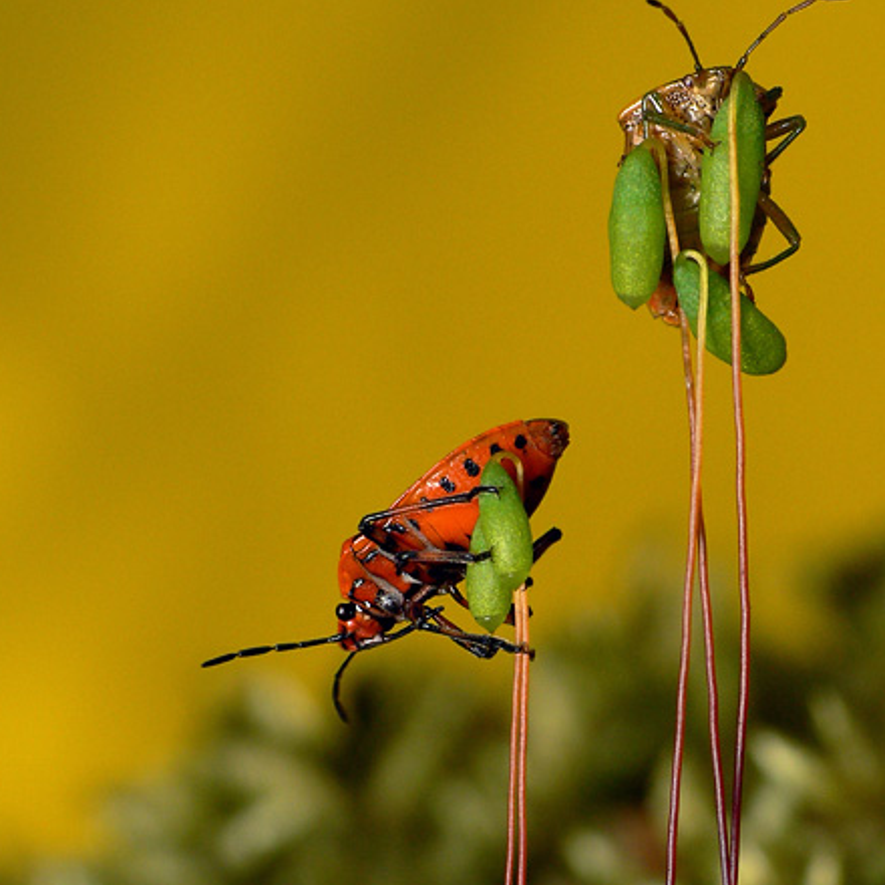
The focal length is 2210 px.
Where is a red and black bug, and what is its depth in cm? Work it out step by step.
Pixel: (429, 548)
Opposite edges: (220, 664), (554, 419)
Apparent size = √((554 - 220)² + (664 - 419)²) = 414 px
Physical size ≈ 1.4 cm
Distance from the camera = focal length × physical size / apparent size = 2210 × 1.4 / 414 = 7.5 cm
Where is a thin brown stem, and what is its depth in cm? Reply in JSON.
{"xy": [739, 735], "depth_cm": 6.6}
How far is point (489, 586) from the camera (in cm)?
6.9
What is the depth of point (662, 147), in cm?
6.8
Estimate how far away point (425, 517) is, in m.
0.07
